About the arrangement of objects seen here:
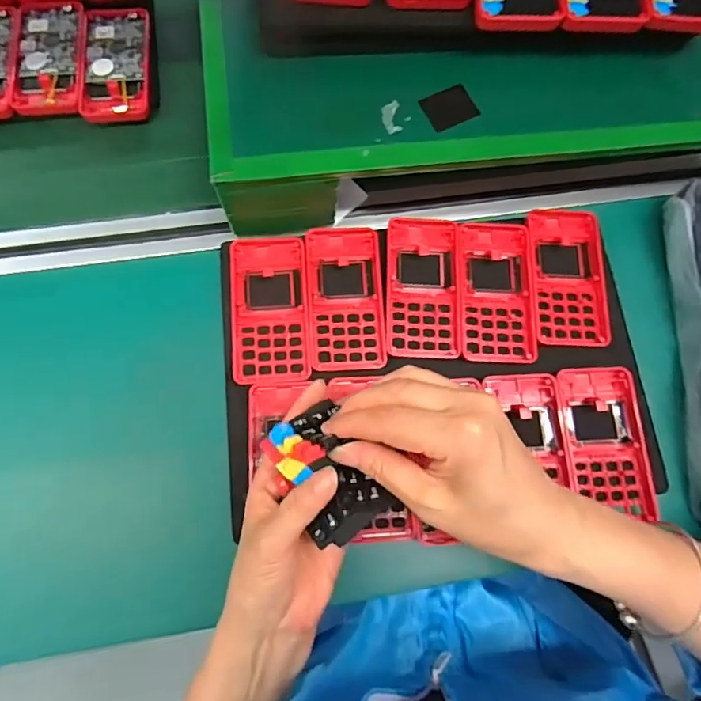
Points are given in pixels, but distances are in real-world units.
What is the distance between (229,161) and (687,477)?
0.446 meters

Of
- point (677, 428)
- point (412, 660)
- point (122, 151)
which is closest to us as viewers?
point (412, 660)

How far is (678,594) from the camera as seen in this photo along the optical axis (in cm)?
29.9

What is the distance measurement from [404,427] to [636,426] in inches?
9.91

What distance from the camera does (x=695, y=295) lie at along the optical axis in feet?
1.462

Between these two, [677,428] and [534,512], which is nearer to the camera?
[534,512]

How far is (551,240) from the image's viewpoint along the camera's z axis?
0.460 metres

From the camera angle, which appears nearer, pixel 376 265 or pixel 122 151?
pixel 376 265

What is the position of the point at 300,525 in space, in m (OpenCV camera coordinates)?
(-0.030, 0.099, 0.307)

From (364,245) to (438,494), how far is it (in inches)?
9.26

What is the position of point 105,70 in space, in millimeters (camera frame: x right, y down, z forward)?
(-238, -274, 471)

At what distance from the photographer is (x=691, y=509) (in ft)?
1.451

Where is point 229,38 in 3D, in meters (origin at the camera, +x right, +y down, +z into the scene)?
(-0.094, -0.244, 0.380)

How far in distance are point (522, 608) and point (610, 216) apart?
37.4 centimetres

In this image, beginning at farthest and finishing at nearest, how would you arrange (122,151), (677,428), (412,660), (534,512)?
(122,151)
(677,428)
(412,660)
(534,512)

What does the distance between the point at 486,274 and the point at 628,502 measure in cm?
21.4

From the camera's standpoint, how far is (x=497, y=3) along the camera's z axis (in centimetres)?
35.2

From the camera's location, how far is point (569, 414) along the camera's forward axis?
43.2 cm

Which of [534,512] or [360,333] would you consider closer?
[534,512]

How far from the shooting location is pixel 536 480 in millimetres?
286

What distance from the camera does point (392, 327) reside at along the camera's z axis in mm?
435

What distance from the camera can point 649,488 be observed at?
1.388 ft

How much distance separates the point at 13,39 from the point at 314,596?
56.8cm
